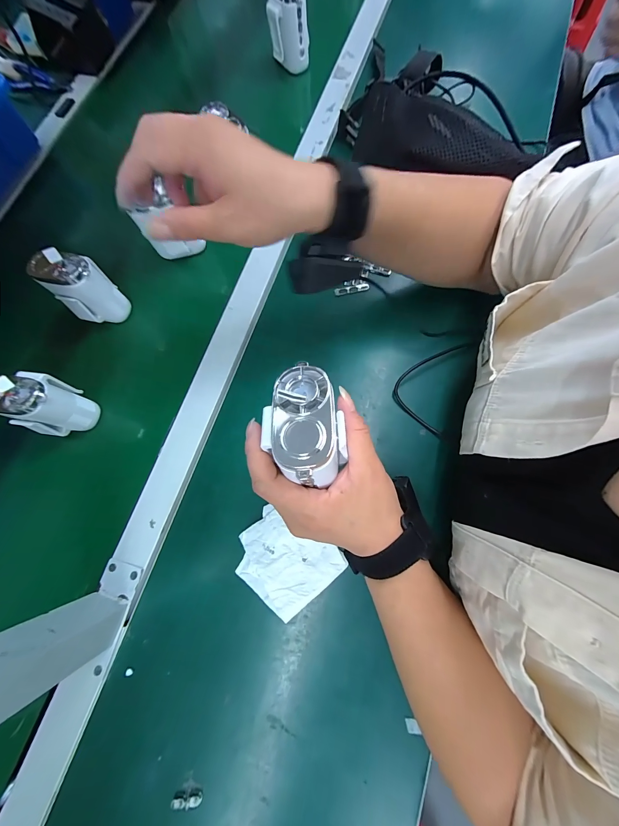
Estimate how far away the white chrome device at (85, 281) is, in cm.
34.8
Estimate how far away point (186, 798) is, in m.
0.248
